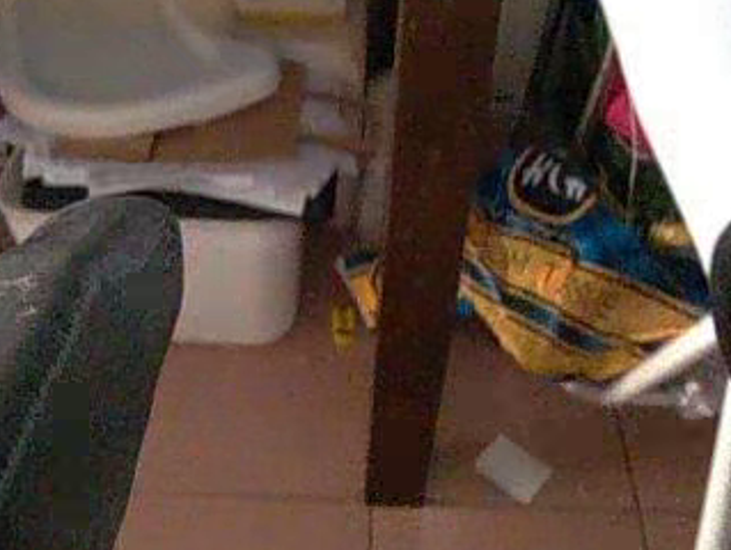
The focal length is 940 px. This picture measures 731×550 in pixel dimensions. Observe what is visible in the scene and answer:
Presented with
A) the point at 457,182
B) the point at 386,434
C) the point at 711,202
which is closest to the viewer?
the point at 711,202

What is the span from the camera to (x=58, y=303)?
7.4 cm

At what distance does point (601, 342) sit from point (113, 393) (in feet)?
2.663

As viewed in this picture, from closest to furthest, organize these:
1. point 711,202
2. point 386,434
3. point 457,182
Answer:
point 711,202 → point 457,182 → point 386,434

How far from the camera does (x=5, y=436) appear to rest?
64 mm

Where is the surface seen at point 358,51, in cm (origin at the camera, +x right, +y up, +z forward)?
(-0.8, 25.7, 105.5)

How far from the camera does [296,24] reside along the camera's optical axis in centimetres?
106.1

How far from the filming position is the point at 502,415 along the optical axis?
3.359 feet

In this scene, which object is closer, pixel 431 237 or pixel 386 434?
pixel 431 237

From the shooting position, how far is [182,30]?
1013 millimetres

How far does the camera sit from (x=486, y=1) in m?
0.549

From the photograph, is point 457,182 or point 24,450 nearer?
point 24,450

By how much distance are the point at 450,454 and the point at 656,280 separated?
0.958ft

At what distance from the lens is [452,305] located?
0.753 m

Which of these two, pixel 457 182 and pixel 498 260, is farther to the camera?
pixel 498 260

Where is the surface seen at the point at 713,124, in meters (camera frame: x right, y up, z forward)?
(0.092, 0.040, 0.240)

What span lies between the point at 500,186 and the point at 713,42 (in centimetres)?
72.2

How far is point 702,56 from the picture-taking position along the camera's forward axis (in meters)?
0.254

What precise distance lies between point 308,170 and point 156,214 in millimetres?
833

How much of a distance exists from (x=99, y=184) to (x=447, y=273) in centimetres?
37.5

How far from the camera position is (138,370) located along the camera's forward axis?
0.090 metres

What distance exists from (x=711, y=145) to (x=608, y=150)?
796 millimetres

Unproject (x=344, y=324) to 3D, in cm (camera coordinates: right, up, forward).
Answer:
(-2.5, -5.7, 111.8)
